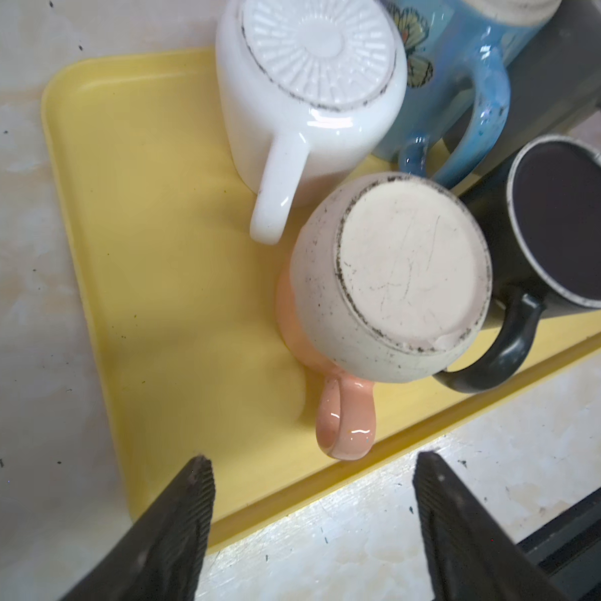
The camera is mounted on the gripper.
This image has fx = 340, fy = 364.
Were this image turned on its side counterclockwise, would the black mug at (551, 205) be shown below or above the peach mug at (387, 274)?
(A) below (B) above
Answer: B
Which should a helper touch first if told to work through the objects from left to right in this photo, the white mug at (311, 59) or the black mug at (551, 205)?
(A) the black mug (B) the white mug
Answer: B
